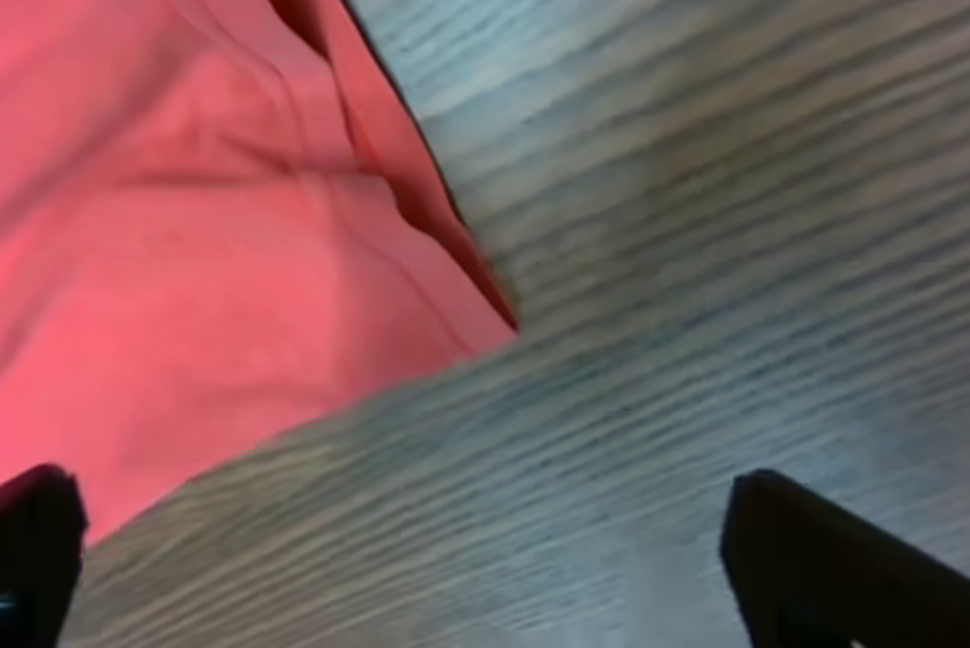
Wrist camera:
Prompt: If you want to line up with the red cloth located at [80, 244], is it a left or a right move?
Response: left

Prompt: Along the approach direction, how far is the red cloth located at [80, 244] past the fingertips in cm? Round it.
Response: 11 cm

